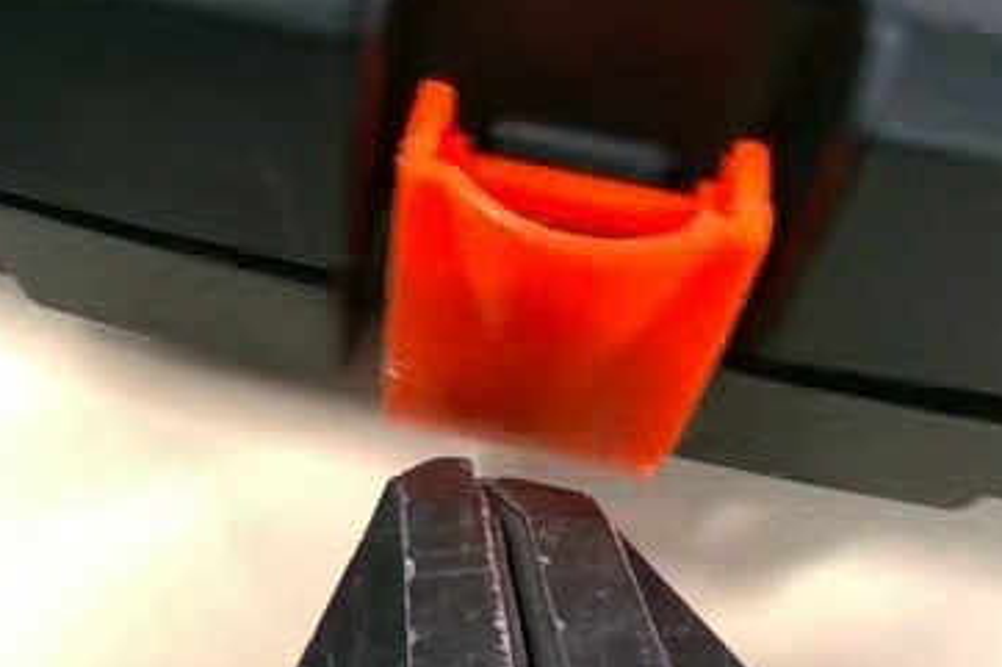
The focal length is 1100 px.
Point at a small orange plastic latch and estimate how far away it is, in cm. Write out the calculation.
Location: (568, 314)
Endpoints: (391, 248), (739, 313)
Apparent span = √((739 - 391)² + (313 - 248)²) = 354 px
True span ≈ 2.7 cm
Depth = focal length · true span / apparent span = 1100 · 2.7 / 354 = 8.4 cm
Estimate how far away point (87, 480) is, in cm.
12.7
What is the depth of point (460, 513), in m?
0.08
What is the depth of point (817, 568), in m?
0.13
